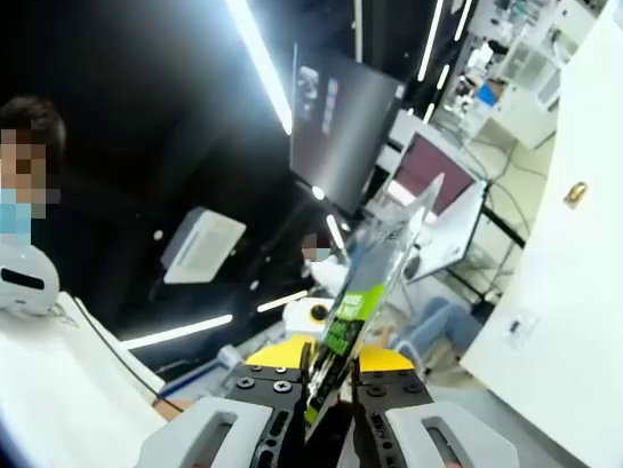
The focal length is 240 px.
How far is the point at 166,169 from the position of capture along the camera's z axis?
1.899 metres

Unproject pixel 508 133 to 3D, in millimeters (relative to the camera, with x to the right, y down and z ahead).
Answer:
(2691, -1403, 2303)

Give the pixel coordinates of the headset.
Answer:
(10, 272)

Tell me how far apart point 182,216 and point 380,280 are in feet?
8.945

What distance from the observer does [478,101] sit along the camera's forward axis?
6.859ft

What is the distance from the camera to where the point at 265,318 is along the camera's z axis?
17.601 ft

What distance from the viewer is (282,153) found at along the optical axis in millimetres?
3031

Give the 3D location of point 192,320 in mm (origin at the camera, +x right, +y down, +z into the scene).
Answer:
(-2095, 1511, 3682)

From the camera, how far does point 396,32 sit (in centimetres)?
280.8

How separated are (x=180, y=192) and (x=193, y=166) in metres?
0.306

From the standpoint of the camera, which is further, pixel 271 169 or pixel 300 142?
pixel 271 169

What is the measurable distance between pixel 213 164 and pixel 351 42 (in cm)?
240.8

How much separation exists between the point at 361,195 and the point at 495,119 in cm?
252.8

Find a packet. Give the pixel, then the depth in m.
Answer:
[373, 272], 0.103 m

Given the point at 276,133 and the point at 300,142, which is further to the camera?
the point at 276,133

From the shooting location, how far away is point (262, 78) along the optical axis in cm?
172.8

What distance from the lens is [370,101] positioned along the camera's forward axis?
21.05 inches

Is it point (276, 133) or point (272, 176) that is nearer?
point (276, 133)

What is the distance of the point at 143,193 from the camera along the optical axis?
183.1cm
